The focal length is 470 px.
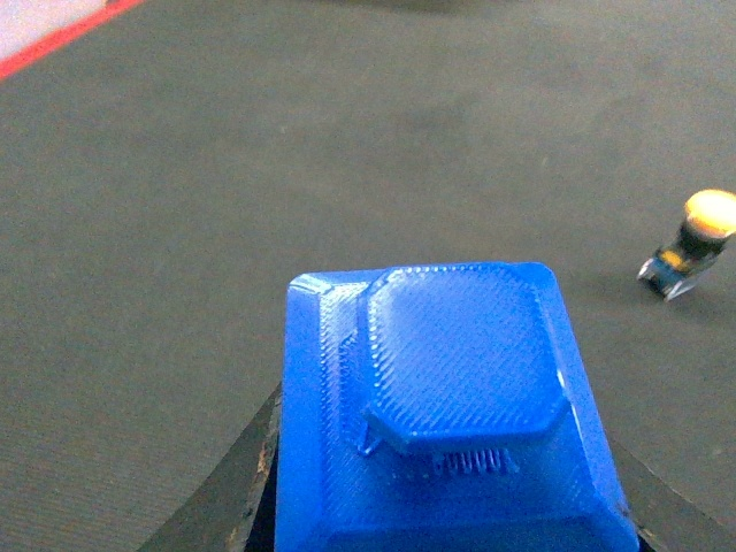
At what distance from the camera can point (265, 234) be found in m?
0.40

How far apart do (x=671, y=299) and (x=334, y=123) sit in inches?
15.41

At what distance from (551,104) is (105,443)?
0.61m

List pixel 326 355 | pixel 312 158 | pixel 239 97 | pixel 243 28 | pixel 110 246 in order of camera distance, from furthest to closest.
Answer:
pixel 243 28, pixel 239 97, pixel 312 158, pixel 110 246, pixel 326 355

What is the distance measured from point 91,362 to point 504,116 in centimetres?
51.0

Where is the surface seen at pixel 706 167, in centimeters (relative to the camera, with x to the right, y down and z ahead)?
(36.3, -13.4, 51.3)

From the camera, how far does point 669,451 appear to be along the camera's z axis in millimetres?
283

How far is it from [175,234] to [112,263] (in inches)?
2.16

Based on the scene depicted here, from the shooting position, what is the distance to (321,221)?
0.42 m

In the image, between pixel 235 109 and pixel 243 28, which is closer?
pixel 235 109

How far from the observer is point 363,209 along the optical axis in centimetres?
43.2

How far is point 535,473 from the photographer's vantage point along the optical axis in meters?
0.06

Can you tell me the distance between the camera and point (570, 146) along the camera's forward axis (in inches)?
20.91

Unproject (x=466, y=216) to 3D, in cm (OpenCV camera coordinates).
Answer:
(8.1, -6.6, 43.1)

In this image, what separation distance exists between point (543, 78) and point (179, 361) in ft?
2.02

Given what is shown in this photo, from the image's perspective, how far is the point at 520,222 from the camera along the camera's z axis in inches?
16.83

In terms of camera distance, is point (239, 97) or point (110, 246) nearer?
point (110, 246)

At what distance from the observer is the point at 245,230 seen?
40.6 cm

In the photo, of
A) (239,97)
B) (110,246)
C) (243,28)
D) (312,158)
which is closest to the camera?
(110,246)

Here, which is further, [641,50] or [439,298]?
[641,50]

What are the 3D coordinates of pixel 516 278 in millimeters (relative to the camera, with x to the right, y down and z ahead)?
(21, -1, 70)

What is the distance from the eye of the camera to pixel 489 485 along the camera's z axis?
6.0cm

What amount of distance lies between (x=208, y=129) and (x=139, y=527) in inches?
16.58
